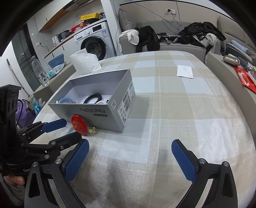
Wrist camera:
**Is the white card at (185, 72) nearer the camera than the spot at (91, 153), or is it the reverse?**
That would be the spot at (91, 153).

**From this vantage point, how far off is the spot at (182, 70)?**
About 257 millimetres from the camera.

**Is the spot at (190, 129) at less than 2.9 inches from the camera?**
nope

